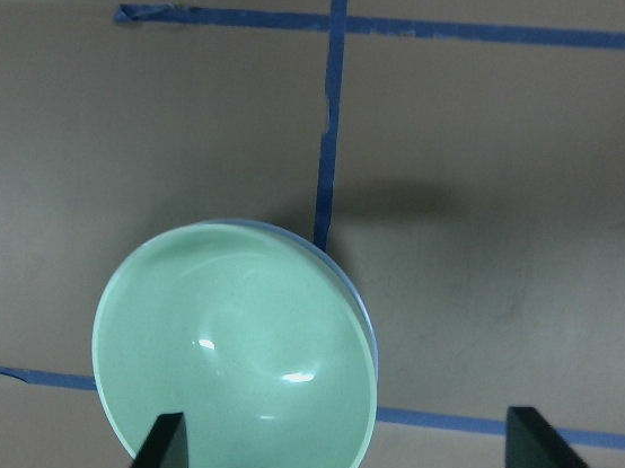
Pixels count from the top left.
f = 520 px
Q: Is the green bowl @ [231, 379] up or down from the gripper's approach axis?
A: Down.
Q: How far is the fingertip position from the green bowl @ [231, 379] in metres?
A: About 0.184m.
